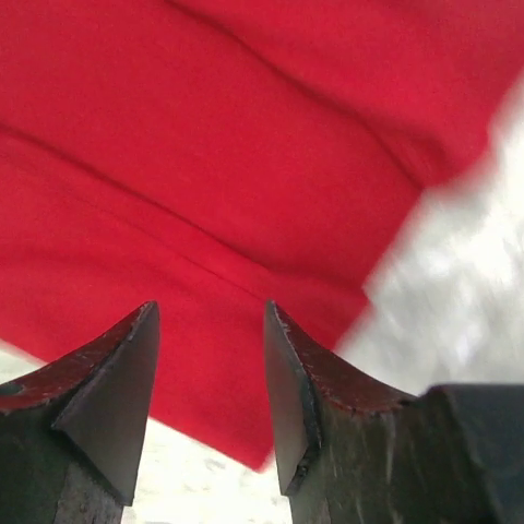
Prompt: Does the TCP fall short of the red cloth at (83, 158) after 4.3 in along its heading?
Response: no

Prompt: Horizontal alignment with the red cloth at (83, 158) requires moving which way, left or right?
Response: left

